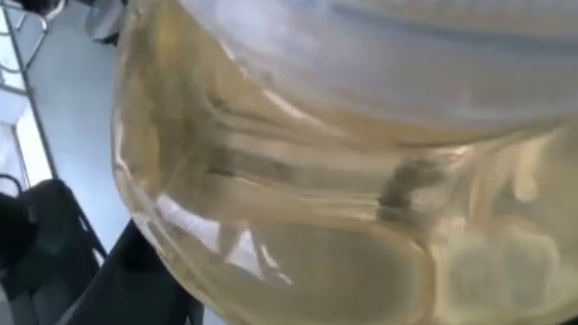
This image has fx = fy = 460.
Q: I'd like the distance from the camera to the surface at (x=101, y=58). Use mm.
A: about 2388 millimetres
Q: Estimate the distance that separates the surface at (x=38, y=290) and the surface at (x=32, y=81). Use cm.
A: about 288.6 centimetres
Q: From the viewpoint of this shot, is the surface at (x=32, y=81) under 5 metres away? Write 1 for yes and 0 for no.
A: 1
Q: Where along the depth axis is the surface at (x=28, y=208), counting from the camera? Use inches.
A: about 23.3 inches
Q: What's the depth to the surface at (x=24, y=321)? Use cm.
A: about 52.3 centimetres
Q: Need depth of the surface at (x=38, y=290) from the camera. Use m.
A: about 0.540 metres
